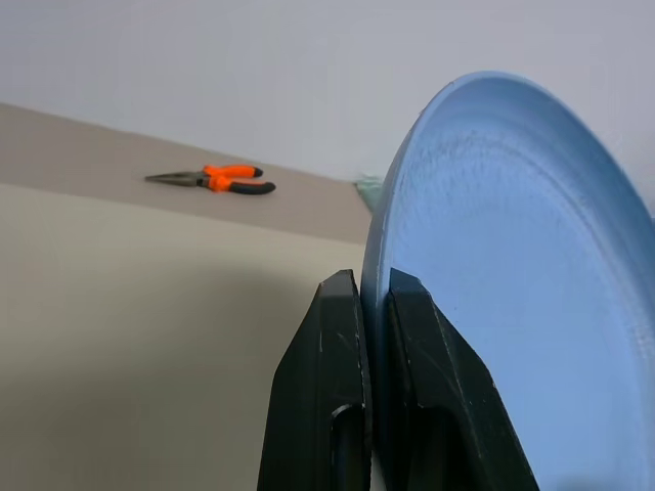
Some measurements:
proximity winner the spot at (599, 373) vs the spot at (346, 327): spot at (346, 327)
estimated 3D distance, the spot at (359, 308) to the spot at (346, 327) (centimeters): 0.6
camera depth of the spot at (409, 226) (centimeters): 12.3
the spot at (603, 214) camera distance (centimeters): 20.1
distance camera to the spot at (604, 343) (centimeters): 18.7
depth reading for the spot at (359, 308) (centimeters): 7.6
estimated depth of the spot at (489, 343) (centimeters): 13.6
